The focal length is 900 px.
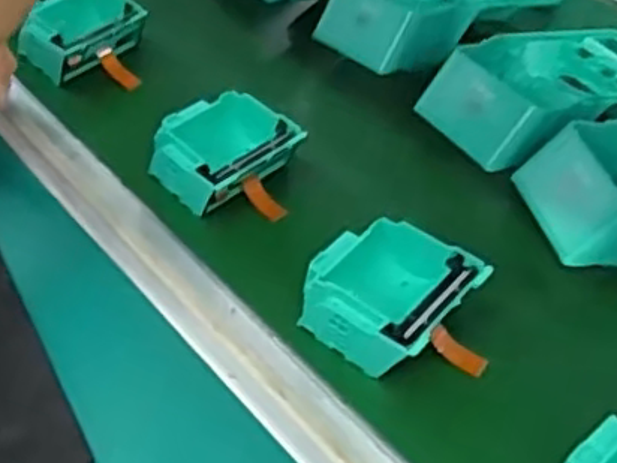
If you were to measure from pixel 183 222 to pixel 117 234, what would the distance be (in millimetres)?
41

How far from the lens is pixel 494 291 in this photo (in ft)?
1.698

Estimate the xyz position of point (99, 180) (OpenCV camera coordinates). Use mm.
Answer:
(-134, -33, 563)

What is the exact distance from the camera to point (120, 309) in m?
0.486

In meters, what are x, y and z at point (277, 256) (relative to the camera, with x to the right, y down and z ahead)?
(-0.018, 0.015, 0.526)

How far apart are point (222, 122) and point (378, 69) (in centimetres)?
12.2

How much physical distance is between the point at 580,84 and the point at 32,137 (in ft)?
1.205

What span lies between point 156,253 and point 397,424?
0.170m

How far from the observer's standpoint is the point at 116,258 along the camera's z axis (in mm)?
514

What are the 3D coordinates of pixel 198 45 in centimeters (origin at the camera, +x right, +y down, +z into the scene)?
(-8.7, -14.6, 69.7)

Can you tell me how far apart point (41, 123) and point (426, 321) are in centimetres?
30.3

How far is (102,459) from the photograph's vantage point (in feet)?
1.394

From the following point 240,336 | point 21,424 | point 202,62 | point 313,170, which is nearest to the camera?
point 21,424

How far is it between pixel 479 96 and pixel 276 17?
0.754 feet

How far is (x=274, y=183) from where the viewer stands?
0.566 metres

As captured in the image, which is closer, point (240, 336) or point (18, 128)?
point (240, 336)

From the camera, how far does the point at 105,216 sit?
1.770 ft

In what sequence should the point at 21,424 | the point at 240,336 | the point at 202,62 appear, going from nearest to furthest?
the point at 21,424 → the point at 240,336 → the point at 202,62

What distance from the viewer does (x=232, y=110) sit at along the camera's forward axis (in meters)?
0.567

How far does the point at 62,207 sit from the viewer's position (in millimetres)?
541

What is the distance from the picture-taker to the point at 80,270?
504 mm

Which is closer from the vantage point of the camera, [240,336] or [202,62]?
[240,336]
